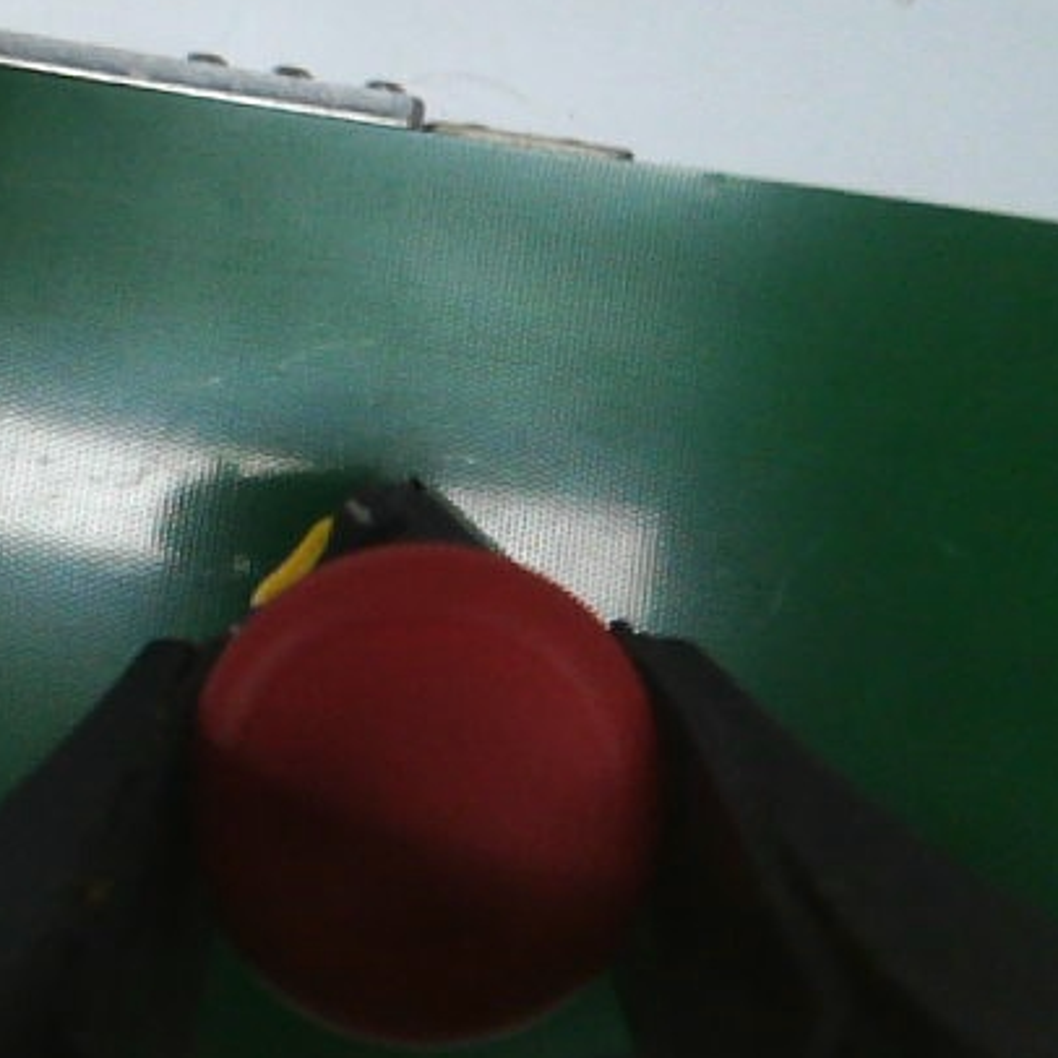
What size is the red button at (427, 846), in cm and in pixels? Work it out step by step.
Real span: about 3.8 cm
Edge pixels: (427, 545), (427, 1043)
Span in the image = 1043 - 545 = 498 px
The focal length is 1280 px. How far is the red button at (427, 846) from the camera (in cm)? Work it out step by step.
Distance from the camera = focal length * real span / span in the image = 1280 * 3.8 / 498 = 9.8 cm
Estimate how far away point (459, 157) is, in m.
0.193
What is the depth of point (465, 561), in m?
0.107
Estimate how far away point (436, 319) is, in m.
0.191
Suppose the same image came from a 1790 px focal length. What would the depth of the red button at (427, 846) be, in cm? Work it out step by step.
Distance from the camera = focal length * real span / span in the image = 1790 * 3.8 / 498 = 13.7 cm
